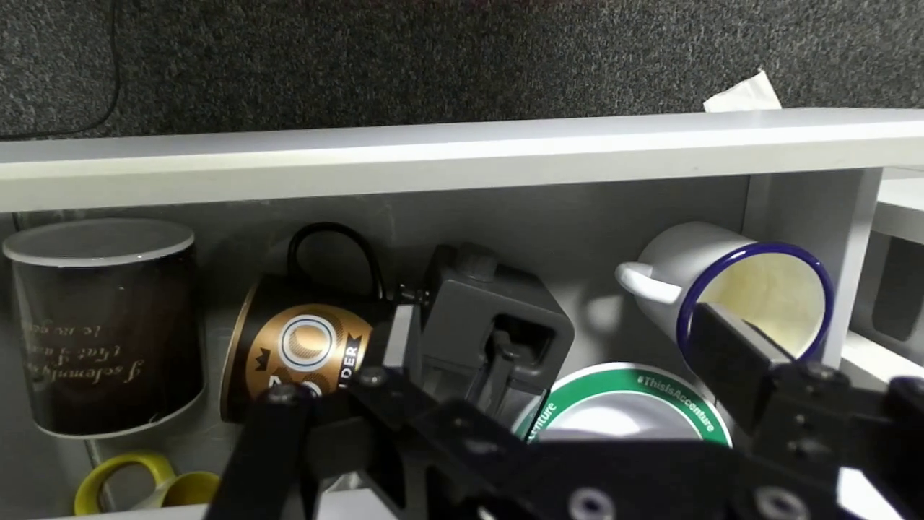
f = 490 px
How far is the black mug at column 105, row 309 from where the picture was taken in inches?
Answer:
9.8 inches
